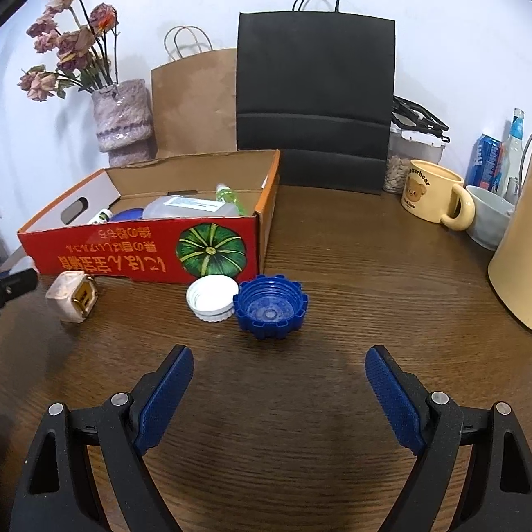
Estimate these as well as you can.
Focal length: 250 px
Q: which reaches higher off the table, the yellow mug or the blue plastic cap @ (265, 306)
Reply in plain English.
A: It's the yellow mug.
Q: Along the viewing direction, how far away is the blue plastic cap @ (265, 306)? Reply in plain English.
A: About 179 millimeters from the camera.
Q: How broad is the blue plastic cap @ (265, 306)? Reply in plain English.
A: Probably around 51 millimeters.
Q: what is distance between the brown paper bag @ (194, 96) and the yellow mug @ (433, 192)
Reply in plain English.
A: Best guess: 442 millimeters.
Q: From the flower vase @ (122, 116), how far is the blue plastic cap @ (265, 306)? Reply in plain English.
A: Best guess: 479 millimeters.
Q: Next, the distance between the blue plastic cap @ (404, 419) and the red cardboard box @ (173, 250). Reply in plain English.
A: About 189 millimeters apart.
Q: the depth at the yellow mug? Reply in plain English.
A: About 299 millimeters.
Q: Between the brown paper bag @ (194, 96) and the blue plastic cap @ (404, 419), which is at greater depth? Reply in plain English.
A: The brown paper bag is farther.
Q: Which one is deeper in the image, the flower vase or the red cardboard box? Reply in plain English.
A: That would be the flower vase.
